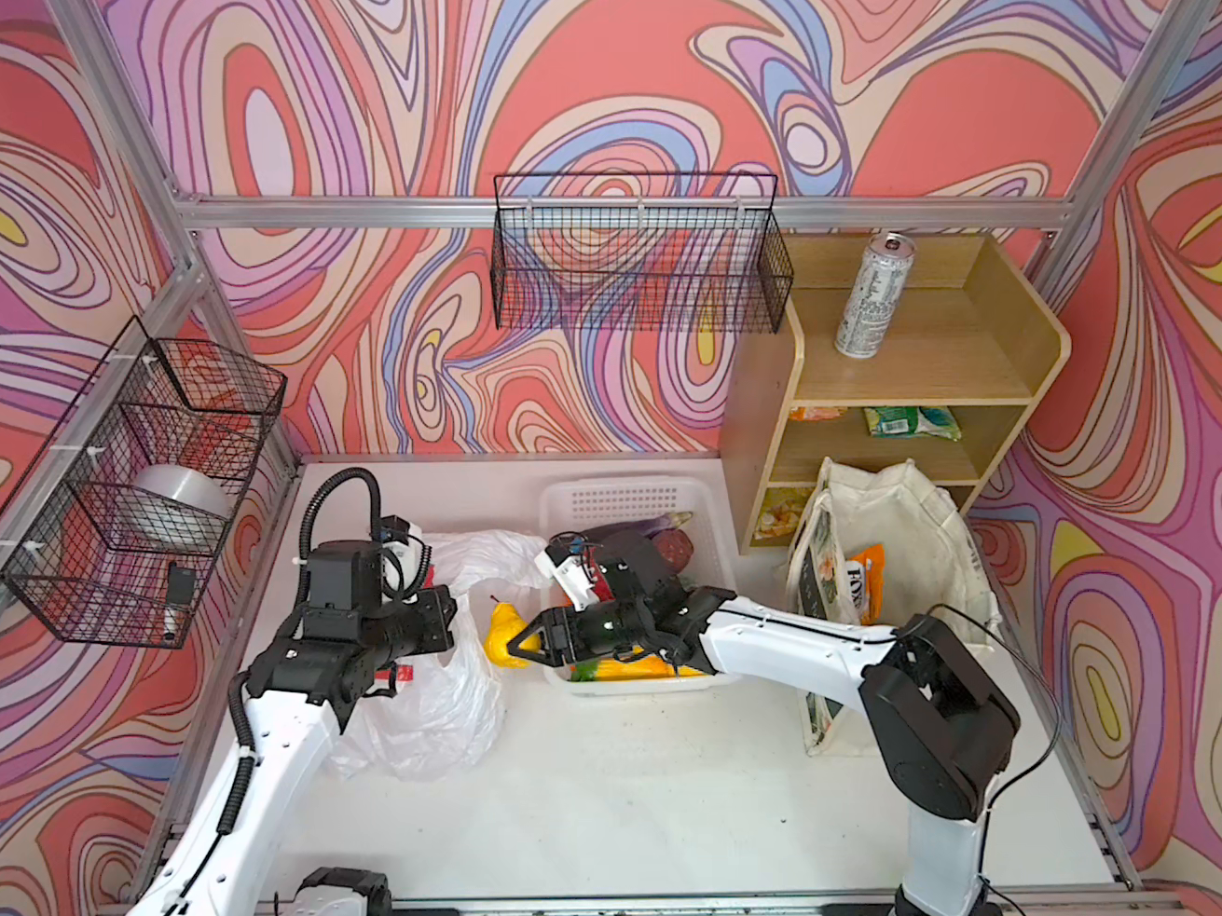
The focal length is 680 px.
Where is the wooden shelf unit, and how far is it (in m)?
(789, 404), 0.864 m
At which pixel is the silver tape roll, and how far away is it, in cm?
(189, 485), 74.9 cm
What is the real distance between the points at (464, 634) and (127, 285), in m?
0.60
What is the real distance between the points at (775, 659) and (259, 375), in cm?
71.0
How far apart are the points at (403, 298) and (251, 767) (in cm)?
77.2
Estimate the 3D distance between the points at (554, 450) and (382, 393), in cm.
31.9
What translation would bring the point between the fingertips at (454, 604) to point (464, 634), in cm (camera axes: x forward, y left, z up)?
-2.3, -1.6, -3.2
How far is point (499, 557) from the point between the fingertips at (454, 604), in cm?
8.1
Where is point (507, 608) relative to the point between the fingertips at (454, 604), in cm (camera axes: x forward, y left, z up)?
6.0, -5.6, -1.3
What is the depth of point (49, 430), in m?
0.67
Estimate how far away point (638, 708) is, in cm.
93.3
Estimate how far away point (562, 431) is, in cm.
125.2
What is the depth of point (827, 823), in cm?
83.9
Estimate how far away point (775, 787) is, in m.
0.87
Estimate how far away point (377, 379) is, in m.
1.16
